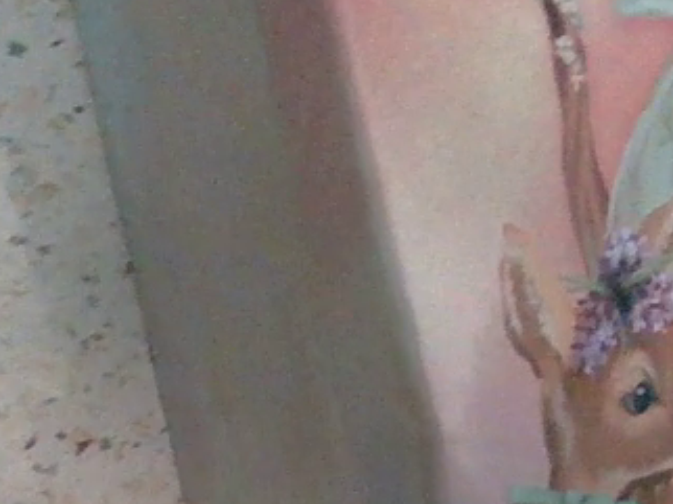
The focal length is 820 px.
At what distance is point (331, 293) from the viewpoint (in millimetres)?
85

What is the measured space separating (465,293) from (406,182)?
0.012 m

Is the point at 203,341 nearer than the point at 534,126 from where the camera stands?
No

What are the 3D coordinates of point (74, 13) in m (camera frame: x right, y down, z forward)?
(-0.047, -0.043, 0.147)

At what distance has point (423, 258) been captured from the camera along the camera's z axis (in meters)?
0.076

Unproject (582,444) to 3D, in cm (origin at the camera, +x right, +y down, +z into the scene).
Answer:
(2.5, 2.0, 8.3)

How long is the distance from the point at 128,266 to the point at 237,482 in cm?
4.8

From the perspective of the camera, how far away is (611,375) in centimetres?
8.6

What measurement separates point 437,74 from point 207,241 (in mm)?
46

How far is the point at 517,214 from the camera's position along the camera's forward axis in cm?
8.2

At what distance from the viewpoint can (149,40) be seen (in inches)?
4.61

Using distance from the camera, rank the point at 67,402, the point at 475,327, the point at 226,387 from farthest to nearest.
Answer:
the point at 67,402
the point at 226,387
the point at 475,327

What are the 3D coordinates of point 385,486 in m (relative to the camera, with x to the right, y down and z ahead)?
(0.005, 0.024, 0.082)

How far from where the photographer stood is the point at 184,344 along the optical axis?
0.426ft

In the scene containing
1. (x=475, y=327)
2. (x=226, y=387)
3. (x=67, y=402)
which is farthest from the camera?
(x=67, y=402)

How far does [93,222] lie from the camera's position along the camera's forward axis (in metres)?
0.146

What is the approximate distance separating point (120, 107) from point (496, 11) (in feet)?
0.238

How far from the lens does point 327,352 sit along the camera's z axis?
0.088 metres

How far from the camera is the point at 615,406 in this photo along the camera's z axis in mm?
86

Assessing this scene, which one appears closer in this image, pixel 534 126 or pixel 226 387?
pixel 534 126

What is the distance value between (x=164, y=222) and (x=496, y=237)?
63 mm

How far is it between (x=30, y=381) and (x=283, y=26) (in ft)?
0.280

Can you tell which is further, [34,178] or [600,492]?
[34,178]
